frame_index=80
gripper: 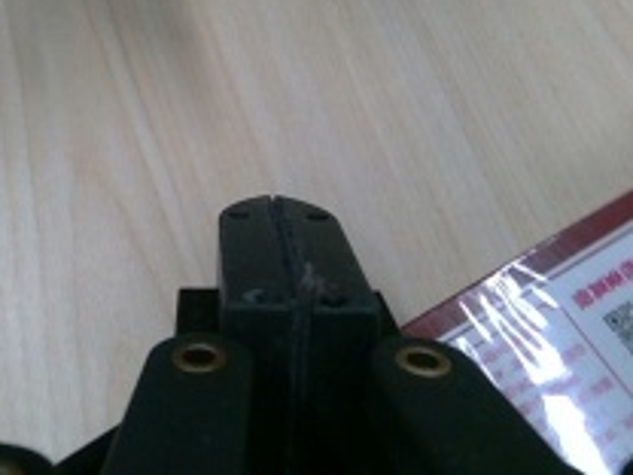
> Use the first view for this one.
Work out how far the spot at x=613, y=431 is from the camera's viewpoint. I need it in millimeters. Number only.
125
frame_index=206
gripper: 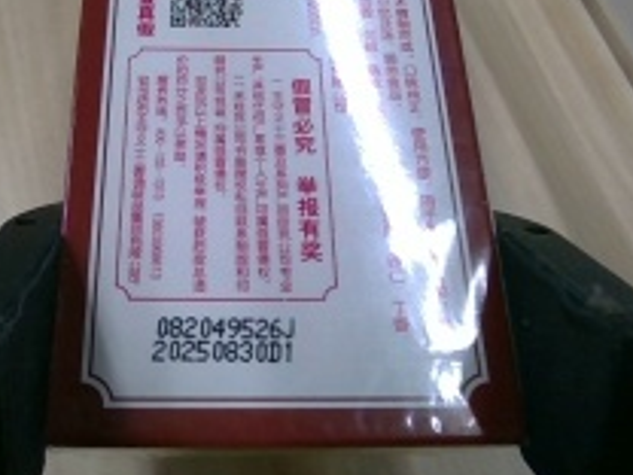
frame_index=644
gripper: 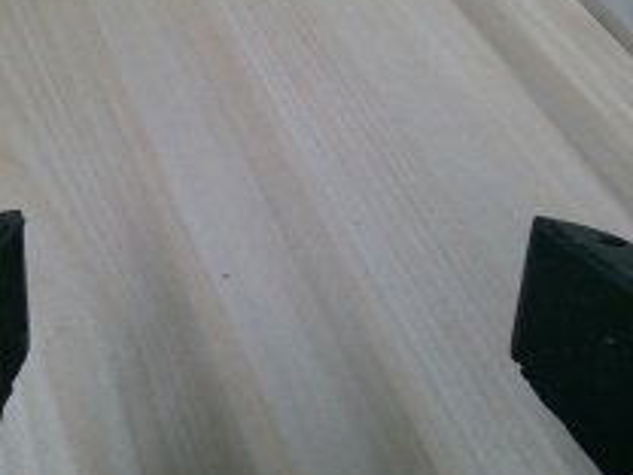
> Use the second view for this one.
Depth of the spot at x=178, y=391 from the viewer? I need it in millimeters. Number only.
72
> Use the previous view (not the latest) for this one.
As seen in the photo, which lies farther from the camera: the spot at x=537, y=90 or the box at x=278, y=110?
spot at x=537, y=90
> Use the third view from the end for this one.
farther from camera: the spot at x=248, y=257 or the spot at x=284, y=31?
spot at x=284, y=31
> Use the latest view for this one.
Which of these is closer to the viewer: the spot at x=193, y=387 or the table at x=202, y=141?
spot at x=193, y=387
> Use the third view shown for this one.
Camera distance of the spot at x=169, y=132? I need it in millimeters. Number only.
162
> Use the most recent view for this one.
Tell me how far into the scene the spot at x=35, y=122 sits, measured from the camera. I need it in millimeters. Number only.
161
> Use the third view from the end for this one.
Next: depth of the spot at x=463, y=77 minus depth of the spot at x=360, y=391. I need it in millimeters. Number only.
68
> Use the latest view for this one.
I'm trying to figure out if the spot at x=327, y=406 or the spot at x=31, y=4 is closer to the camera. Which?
spot at x=327, y=406
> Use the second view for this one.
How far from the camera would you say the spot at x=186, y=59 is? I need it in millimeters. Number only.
83
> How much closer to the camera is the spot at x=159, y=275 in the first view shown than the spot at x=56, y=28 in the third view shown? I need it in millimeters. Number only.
48
